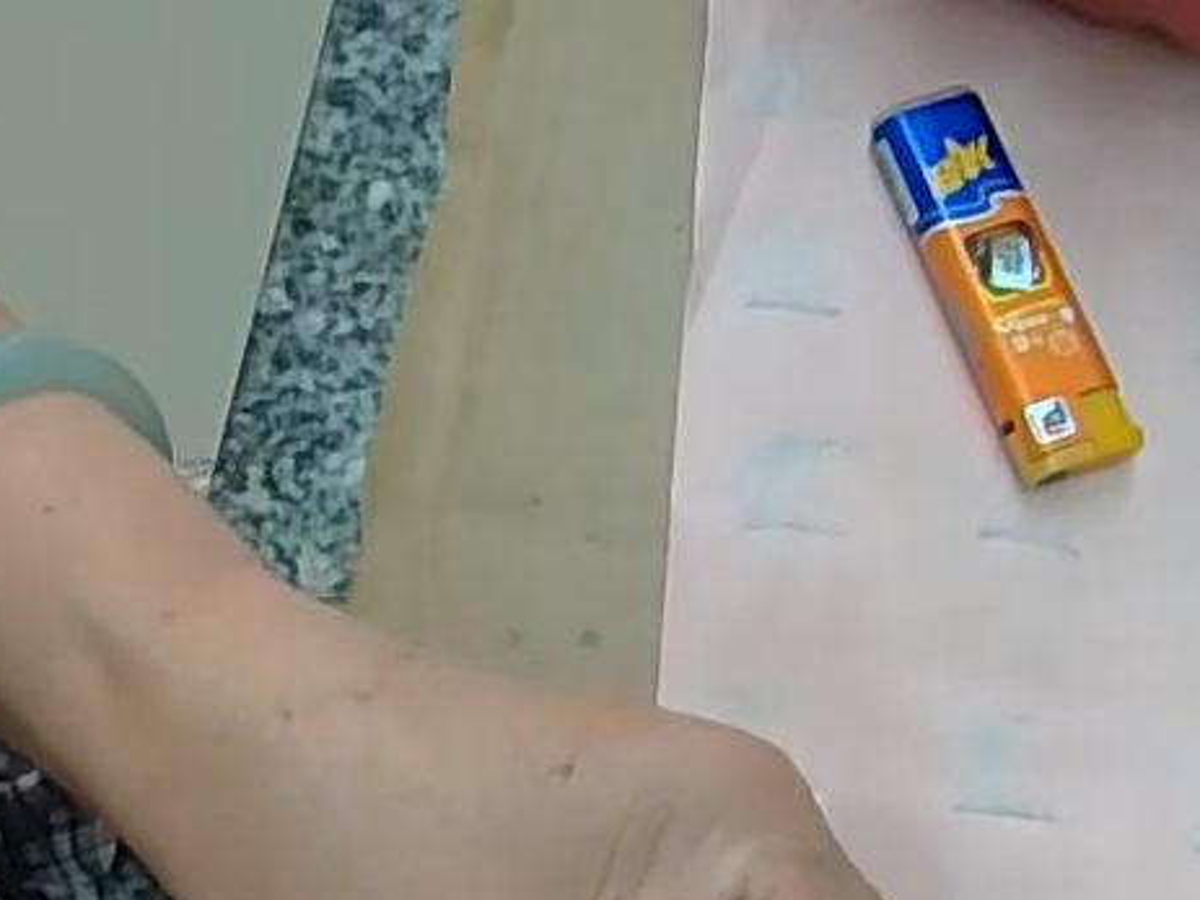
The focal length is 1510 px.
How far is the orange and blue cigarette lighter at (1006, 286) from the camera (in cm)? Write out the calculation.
Edge pixels: (914, 99), (1085, 469)
Real span ≈ 7.7 cm
Span in the image = √((1085 − 914)² + (469 − 99)²) = 408 px
Depth = focal length × real span / span in the image = 1510 × 7.7 / 408 = 28.5 cm
